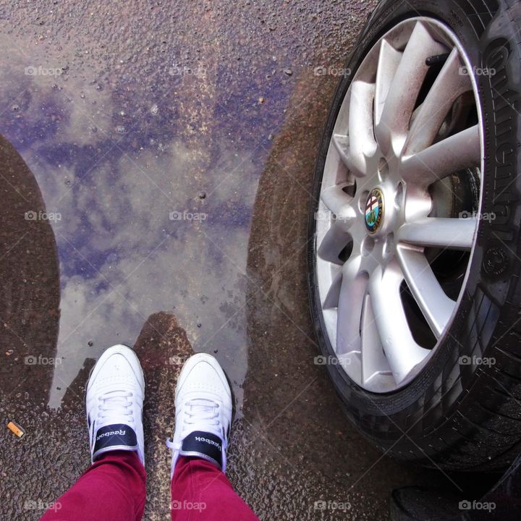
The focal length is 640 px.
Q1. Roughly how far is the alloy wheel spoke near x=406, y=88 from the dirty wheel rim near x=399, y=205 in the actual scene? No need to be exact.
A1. Close to 14 centimetres.

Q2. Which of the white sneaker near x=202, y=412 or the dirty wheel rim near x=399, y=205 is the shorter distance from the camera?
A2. The dirty wheel rim is closest.

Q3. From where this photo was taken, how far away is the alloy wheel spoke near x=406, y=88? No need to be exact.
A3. The alloy wheel spoke near x=406, y=88 sits about 78 centimetres away.

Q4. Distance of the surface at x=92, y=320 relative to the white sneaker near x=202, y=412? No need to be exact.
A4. The distance is about 23 centimetres.

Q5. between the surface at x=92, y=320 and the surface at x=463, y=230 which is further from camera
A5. That would be the surface at x=92, y=320.

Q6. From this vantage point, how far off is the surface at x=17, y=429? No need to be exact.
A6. Looks like 99 centimetres.

